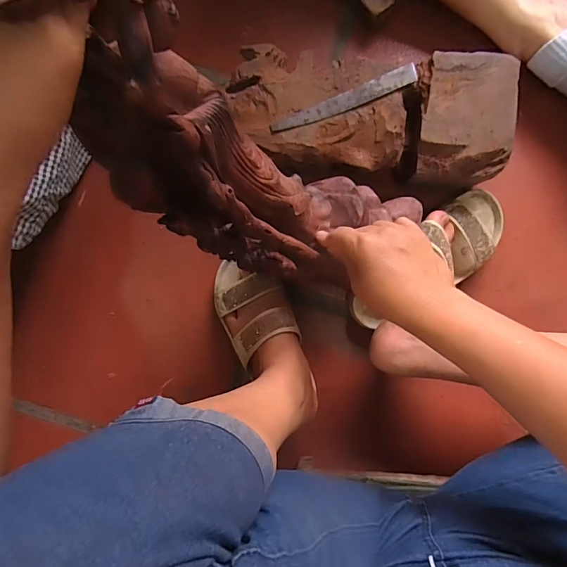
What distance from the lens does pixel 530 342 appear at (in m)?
0.282

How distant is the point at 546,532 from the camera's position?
1.111 ft

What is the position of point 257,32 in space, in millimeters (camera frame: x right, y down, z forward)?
(-36, -346, 543)

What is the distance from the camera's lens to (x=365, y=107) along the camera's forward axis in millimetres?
448

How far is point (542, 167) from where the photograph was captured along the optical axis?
0.525 metres

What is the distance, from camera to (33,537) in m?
0.134

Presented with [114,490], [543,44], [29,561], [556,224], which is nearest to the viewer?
[29,561]

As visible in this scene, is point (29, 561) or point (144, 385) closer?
point (29, 561)

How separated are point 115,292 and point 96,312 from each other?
3.9 centimetres

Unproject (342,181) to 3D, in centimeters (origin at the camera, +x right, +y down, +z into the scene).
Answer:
(6.4, -11.0, 42.7)

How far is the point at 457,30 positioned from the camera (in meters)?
0.507

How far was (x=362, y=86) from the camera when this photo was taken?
445mm

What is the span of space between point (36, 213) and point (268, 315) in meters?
0.284

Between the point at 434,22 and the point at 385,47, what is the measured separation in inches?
2.58

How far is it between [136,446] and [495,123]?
0.468 m

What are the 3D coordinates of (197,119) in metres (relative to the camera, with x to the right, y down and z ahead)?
(-0.050, -0.096, 0.229)

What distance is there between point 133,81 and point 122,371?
1.467 ft

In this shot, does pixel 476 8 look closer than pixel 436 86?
No

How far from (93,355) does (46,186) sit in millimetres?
234

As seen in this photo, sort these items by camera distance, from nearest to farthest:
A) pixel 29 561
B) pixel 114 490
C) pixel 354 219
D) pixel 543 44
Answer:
1. pixel 29 561
2. pixel 114 490
3. pixel 354 219
4. pixel 543 44

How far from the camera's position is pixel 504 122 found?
435 millimetres

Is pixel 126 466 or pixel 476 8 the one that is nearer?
pixel 126 466

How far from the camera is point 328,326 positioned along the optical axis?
53.2 cm
